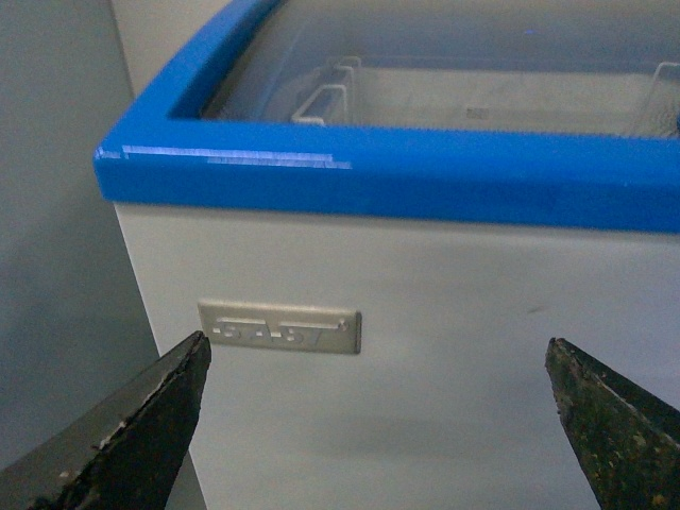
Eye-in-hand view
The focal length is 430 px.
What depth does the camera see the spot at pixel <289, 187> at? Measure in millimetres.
Roughly 166 mm
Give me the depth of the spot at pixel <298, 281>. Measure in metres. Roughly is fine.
Roughly 0.20 m
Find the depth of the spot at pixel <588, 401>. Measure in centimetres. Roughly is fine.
Roughly 9 cm
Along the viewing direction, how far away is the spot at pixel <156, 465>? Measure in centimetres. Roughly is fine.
Roughly 8 cm
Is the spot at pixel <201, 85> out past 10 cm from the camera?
Yep
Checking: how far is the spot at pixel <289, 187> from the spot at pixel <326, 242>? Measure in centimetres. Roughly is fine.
Roughly 3 cm
